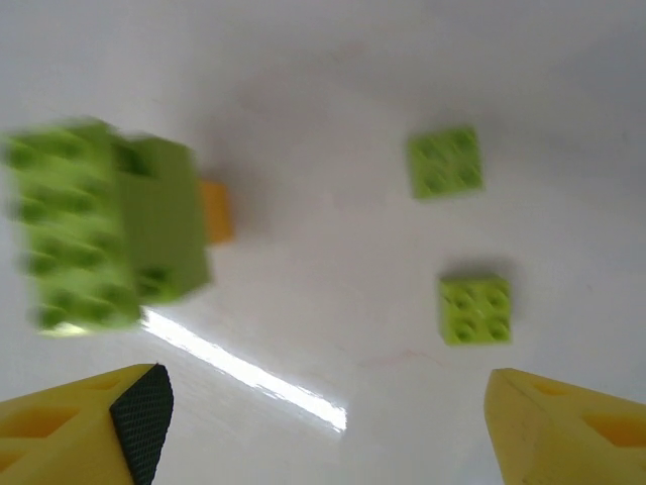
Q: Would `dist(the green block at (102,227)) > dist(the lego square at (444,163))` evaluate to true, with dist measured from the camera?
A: No.
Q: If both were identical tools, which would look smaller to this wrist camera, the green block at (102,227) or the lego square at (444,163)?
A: The lego square.
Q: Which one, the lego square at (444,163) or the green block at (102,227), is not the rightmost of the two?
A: The green block.
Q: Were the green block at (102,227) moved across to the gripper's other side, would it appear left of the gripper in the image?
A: No.
